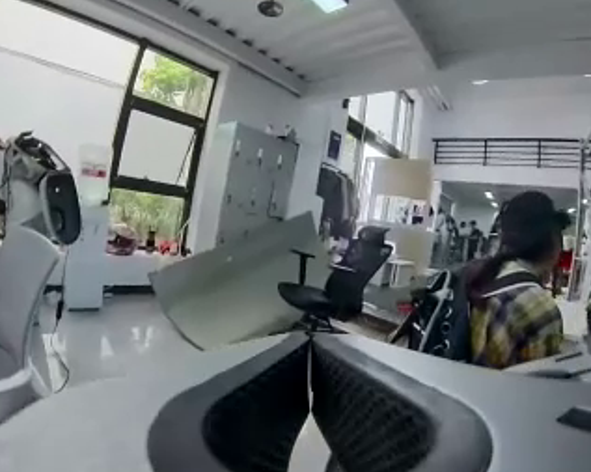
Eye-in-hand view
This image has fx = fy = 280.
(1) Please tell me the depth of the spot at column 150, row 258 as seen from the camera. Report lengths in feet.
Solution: 8.8 feet
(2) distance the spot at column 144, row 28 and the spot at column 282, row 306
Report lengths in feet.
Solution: 9.9 feet
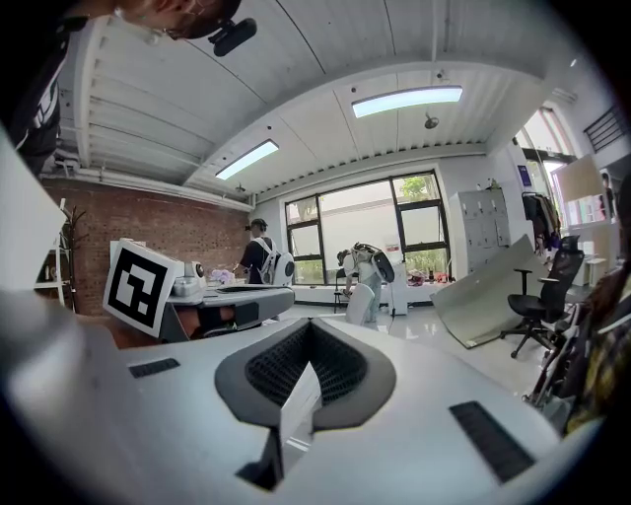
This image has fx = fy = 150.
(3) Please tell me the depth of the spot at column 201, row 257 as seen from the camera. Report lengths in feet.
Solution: 9.0 feet
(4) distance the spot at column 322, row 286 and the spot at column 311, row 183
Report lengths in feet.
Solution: 7.6 feet
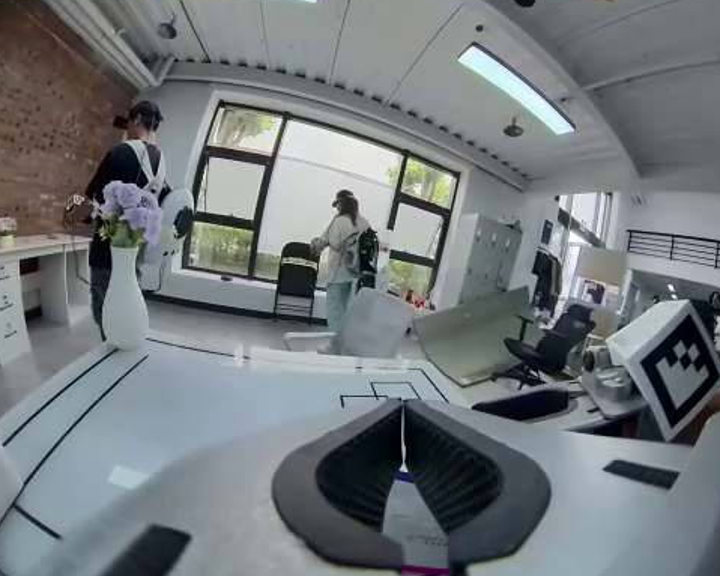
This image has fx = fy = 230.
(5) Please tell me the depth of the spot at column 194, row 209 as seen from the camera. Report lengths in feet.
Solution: 8.4 feet
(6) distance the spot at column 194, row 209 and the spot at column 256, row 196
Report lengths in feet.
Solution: 2.7 feet
